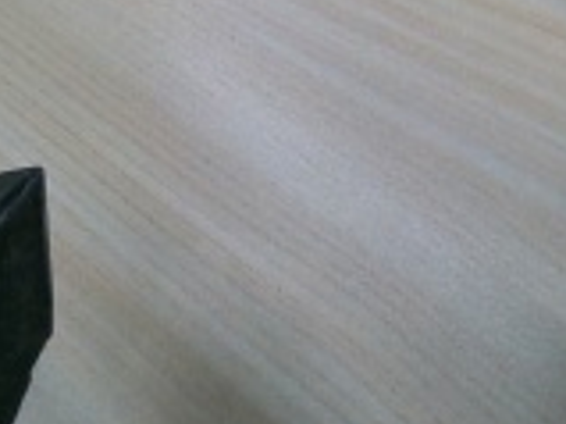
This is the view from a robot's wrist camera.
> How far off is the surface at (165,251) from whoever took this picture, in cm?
13.2 cm.
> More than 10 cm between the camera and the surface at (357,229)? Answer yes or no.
Yes.
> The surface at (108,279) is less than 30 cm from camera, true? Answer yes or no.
Yes.
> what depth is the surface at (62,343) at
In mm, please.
126 mm.
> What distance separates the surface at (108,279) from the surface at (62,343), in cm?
1.2 cm.
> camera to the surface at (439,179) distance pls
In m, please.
0.133 m.
